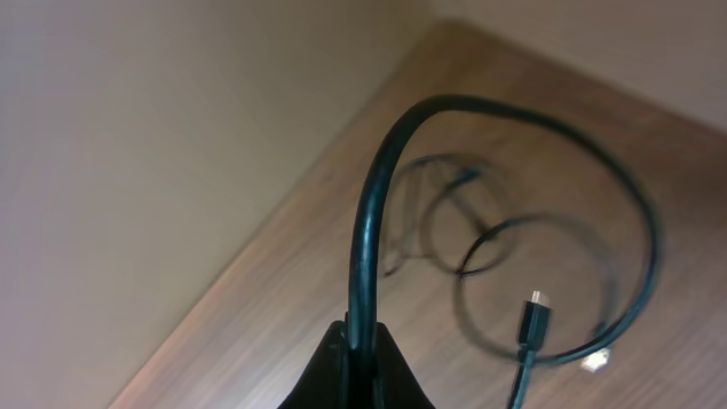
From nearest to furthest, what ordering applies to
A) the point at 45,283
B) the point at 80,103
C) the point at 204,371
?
the point at 80,103 < the point at 45,283 < the point at 204,371

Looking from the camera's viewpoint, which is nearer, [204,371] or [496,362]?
[496,362]

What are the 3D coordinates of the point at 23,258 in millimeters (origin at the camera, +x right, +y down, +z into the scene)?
(-475, 75, 509)

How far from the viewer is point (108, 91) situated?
0.45 metres

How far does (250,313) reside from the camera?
67.5cm

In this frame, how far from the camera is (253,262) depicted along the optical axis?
711mm

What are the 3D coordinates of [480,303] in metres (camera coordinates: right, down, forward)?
(0.153, 0.129, 0.487)

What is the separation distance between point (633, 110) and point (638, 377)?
315mm

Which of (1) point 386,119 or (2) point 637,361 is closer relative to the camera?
(2) point 637,361

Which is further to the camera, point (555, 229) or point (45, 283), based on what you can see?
point (45, 283)

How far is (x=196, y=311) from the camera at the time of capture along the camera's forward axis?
746 mm

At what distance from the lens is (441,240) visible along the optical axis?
1.775ft

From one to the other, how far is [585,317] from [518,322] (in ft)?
0.24

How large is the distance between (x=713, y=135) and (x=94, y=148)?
75.1cm

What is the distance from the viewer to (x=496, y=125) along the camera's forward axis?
557 mm

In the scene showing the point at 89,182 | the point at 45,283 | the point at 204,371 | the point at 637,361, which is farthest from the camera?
the point at 204,371

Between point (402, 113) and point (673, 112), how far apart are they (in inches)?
14.62

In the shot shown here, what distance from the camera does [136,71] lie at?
0.45m

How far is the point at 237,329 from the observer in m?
0.68

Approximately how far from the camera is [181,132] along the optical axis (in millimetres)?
532

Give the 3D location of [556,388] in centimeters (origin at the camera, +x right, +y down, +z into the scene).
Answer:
(21.8, 20.7, 41.7)

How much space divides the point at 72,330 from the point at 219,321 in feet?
0.78

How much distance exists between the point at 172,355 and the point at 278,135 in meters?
0.50
